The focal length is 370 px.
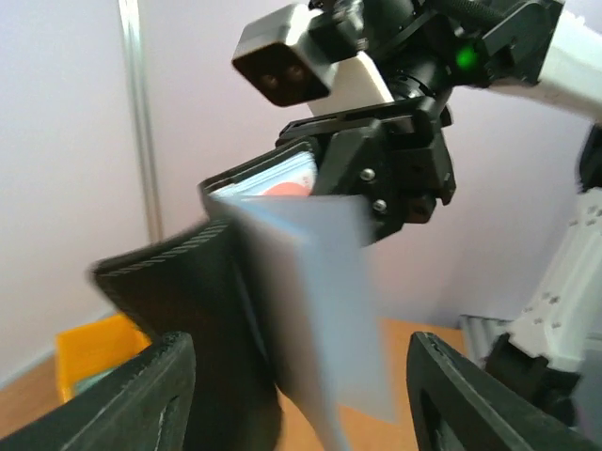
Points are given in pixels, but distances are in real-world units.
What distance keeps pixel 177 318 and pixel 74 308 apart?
747 mm

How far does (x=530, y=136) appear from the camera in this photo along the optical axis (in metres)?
0.624

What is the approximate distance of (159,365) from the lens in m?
0.080

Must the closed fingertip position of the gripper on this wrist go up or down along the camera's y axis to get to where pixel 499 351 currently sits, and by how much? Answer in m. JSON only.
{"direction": "down", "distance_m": 0.121}

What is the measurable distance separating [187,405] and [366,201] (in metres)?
0.139

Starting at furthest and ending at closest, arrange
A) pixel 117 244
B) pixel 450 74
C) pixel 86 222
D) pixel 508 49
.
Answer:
pixel 117 244, pixel 86 222, pixel 450 74, pixel 508 49

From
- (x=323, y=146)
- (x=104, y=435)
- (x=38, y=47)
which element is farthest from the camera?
(x=38, y=47)

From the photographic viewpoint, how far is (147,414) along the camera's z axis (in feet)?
0.253

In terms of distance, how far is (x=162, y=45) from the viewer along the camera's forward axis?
0.780 m

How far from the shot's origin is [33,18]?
598 millimetres

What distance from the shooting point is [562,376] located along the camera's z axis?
389 mm

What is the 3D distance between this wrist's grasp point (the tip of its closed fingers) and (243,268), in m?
0.050

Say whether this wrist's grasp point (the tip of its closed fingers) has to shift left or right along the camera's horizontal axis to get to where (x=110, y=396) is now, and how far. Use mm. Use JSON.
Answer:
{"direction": "left", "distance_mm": 33}

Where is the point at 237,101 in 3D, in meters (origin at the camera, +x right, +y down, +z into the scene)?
(-0.126, -0.254, 0.765)

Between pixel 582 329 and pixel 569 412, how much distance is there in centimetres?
9.1

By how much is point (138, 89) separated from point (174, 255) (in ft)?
2.718

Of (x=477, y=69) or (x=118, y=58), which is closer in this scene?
(x=477, y=69)

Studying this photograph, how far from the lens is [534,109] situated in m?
0.609

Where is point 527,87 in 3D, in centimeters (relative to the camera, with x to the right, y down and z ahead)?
(17.5, -10.3, 27.9)

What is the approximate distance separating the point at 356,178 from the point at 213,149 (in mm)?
673

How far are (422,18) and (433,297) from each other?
2.062ft

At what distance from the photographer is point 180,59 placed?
0.777 meters

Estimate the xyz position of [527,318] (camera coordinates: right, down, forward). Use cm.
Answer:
(26.4, 11.1, 42.0)

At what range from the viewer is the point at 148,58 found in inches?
31.39

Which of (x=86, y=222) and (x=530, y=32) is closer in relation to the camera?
(x=530, y=32)

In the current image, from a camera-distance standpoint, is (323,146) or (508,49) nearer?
(323,146)

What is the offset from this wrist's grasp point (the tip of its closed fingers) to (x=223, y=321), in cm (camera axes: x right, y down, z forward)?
(-2.7, 0.1, 3.4)
